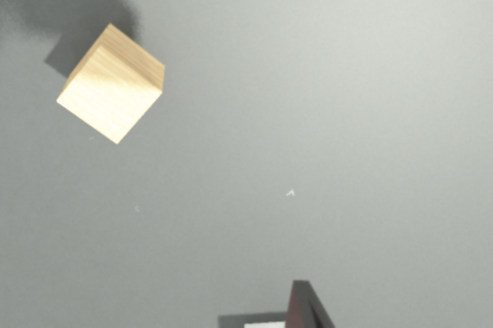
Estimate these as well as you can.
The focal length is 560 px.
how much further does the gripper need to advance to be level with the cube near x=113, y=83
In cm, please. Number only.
9.1
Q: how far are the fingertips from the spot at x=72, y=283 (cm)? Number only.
16.0
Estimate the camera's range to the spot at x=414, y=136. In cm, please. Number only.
22.9
